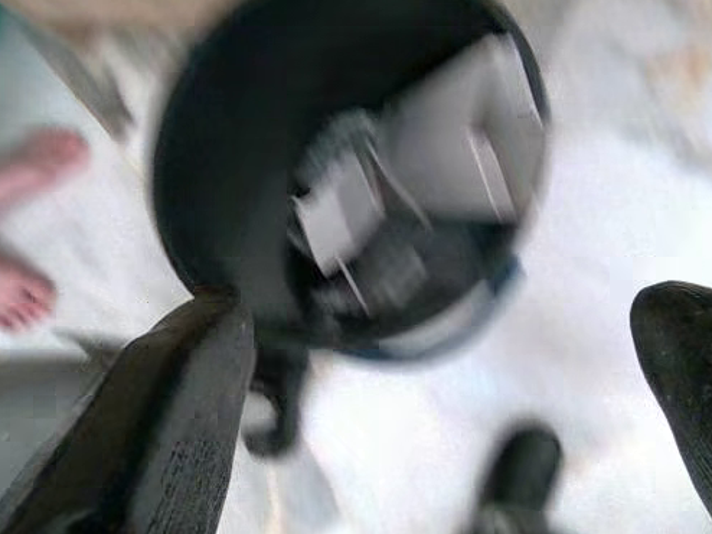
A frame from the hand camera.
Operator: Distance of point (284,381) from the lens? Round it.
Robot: Approximately 0.60 metres.
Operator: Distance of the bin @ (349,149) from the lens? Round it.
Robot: Approximately 0.64 metres.
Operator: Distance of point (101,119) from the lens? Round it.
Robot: Approximately 0.84 metres.
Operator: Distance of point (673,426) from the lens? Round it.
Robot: Approximately 0.09 metres.
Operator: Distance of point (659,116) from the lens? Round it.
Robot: Approximately 0.62 metres.
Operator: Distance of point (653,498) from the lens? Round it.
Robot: Approximately 0.59 metres.
